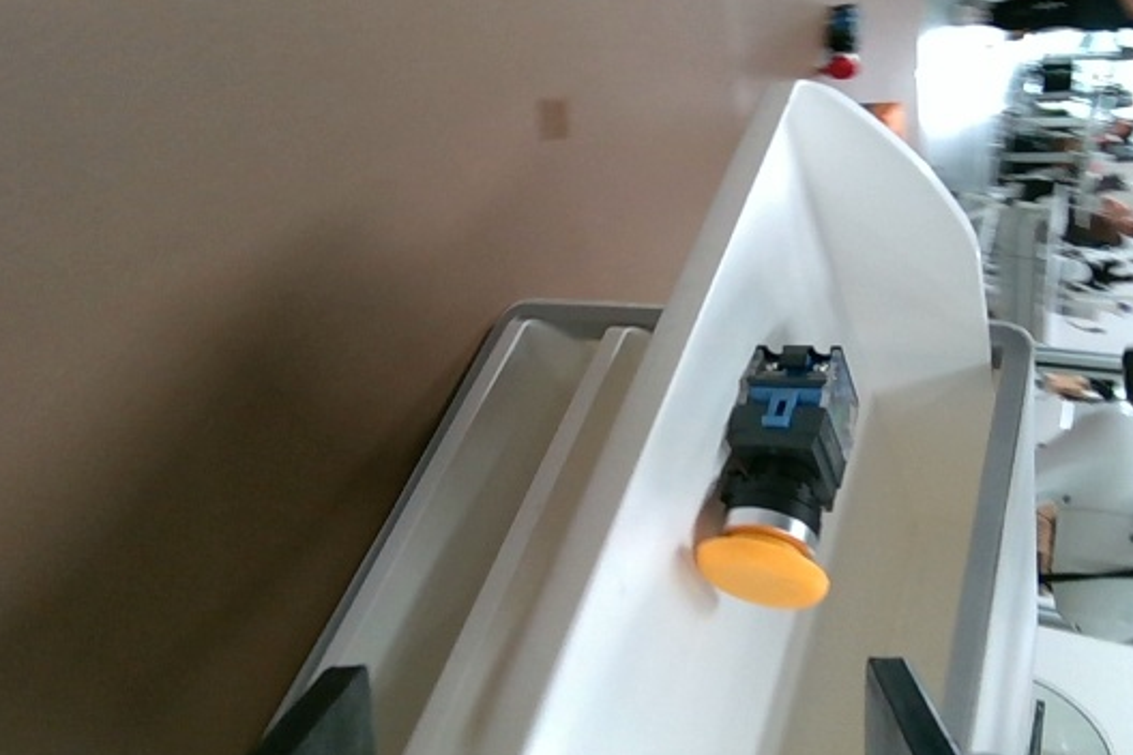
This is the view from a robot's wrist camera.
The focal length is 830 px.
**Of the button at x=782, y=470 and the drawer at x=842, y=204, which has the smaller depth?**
the button

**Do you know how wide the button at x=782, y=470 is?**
3.7cm

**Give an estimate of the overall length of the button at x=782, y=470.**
8.5cm

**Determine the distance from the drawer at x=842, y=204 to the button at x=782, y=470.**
11.6cm

